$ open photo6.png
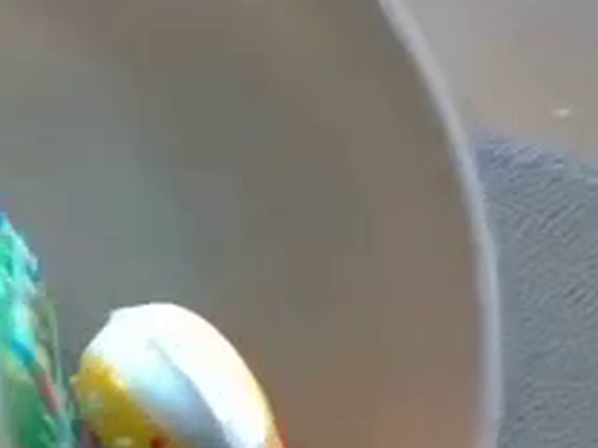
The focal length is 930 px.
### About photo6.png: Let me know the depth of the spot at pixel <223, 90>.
About 6.3 inches.

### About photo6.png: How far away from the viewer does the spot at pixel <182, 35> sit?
About 6.4 inches.

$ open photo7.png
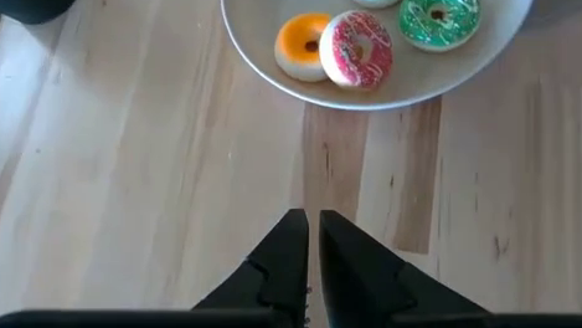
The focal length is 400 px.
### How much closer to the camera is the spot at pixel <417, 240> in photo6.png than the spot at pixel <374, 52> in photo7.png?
3.9 inches.

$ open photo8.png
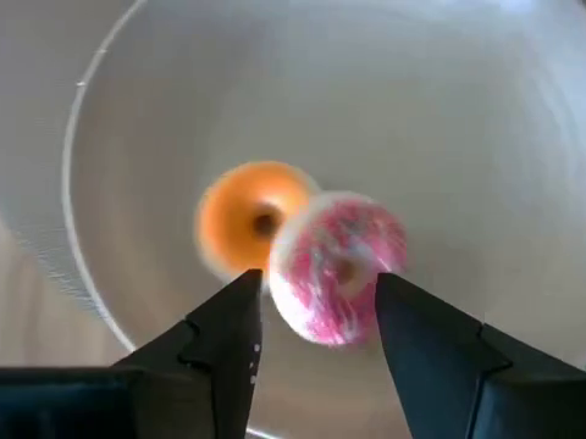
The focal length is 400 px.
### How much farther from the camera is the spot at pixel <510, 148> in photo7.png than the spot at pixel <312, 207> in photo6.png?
3.7 inches.

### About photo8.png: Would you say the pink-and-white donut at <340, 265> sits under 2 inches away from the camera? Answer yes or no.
No.

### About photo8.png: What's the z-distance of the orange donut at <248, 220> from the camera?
About 5.5 inches.

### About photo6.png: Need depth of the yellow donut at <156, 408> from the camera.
About 4.3 inches.

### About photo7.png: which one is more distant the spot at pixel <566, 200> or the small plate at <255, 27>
The small plate at <255, 27>.

